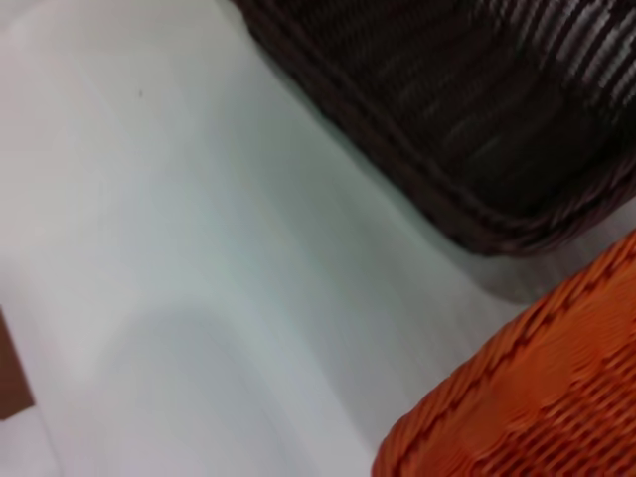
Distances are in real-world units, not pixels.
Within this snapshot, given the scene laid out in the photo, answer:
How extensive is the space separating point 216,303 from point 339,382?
0.274 ft

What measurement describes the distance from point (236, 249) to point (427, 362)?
5.11 inches

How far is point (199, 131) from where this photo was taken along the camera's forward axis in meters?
0.397

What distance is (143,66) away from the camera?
0.416 m

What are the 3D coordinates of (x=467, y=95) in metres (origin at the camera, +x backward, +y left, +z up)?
(-0.410, -0.097, 0.098)

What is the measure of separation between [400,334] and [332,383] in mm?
48

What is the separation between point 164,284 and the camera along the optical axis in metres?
0.350

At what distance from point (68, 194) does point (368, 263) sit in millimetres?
188

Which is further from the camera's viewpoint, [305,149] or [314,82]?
[305,149]

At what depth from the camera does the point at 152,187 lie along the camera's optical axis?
0.377 meters

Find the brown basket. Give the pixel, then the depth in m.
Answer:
[466,118], 0.402 m

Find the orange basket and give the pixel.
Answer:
(536,397)

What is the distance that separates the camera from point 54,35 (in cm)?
42.3

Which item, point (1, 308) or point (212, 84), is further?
point (212, 84)

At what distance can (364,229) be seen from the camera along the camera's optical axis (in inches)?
14.64

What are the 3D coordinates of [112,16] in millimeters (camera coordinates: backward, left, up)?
(-434, 151, 160)

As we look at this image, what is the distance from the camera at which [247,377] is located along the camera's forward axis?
13.00 inches

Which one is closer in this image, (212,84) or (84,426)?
(84,426)

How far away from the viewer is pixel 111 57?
418 millimetres
